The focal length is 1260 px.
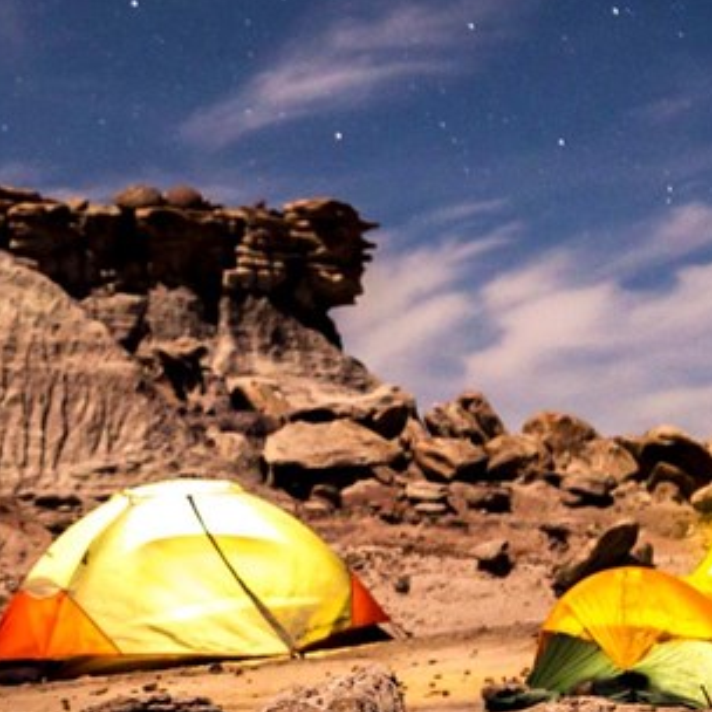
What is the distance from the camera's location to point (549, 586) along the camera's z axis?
991 inches

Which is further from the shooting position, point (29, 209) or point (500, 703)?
point (29, 209)

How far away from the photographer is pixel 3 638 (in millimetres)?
19896

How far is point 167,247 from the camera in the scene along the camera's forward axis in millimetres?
68463

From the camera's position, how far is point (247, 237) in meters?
69.9

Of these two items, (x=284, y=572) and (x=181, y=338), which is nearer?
(x=284, y=572)

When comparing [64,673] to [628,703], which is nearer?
[628,703]

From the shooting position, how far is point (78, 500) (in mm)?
37081

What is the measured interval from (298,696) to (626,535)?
50.9 ft

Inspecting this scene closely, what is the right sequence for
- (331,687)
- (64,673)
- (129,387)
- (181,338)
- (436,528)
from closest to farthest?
(331,687) < (64,673) < (436,528) < (129,387) < (181,338)

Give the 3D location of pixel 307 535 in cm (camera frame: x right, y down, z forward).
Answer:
(-79, 302, 2153)

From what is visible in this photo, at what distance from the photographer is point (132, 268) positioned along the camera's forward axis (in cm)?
6855

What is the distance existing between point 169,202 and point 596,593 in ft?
193

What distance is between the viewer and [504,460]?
38108mm

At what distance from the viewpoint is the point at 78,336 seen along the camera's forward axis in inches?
1720

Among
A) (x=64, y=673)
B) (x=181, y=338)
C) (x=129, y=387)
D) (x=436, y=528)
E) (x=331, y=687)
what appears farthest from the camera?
(x=181, y=338)

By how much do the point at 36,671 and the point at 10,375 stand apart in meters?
23.9

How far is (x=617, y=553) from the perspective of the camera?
2061 cm

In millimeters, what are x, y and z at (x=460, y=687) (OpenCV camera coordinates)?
(1283, 4070, 15462)

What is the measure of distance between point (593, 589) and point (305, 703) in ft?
27.9

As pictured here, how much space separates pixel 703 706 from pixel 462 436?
3626 centimetres

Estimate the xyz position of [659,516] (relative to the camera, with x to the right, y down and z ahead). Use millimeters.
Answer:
(8232, 4373, 33683)

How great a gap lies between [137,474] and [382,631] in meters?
18.1
